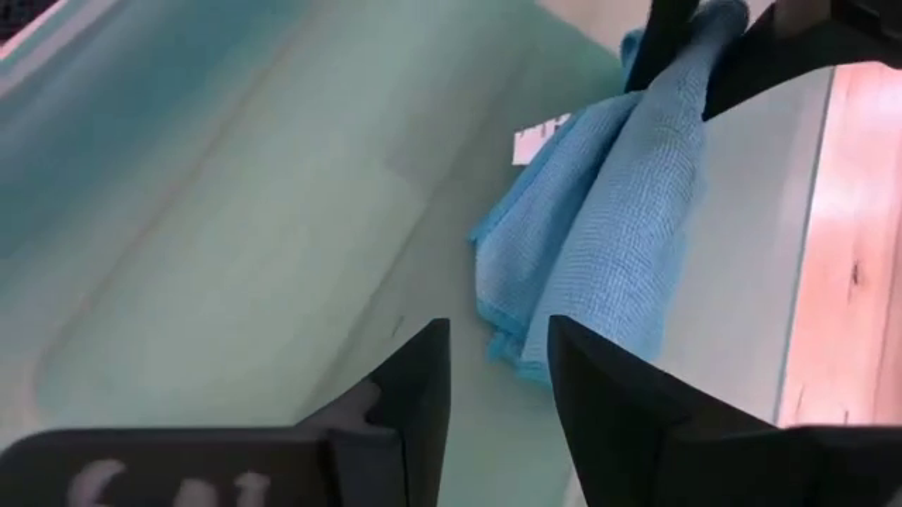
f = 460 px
To aim at the blue towel at (606, 211), where should the TCP go, across and up or down?

Right by 4.0 cm and up by 1.8 cm.

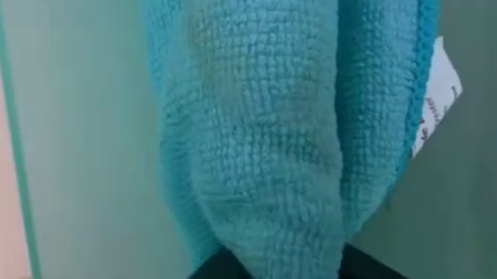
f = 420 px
To aim at the white label at (442, 99), where should the TCP go, across and up or down?

Right by 4.3 cm and up by 3.7 cm.

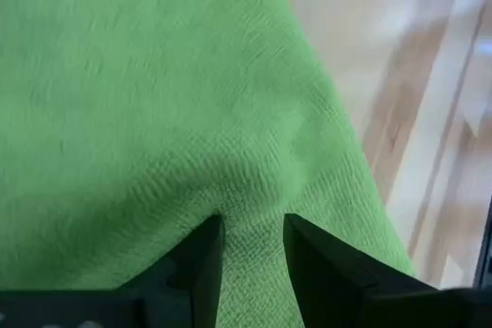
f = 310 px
To aim at the cloth at (247, 206), where should the TCP go, across and up or down?

Left by 0.1 cm and up by 0.7 cm.

